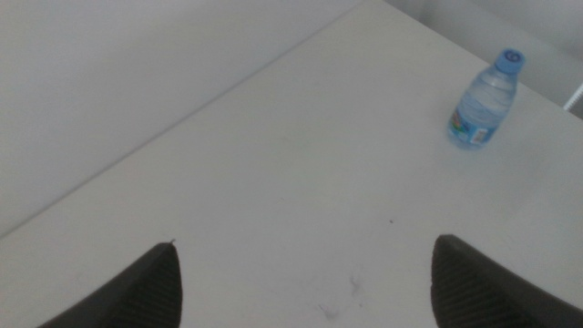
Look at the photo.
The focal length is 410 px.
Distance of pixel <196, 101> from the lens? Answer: approximately 26.2 inches
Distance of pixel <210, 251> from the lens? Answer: approximately 21.9 inches
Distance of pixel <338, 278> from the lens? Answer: approximately 20.9 inches
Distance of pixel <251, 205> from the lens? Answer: approximately 23.4 inches
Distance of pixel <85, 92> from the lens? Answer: approximately 20.0 inches
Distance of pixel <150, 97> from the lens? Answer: approximately 23.3 inches
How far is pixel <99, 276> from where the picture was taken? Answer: approximately 21.2 inches
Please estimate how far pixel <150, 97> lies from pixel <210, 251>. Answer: approximately 9.3 inches
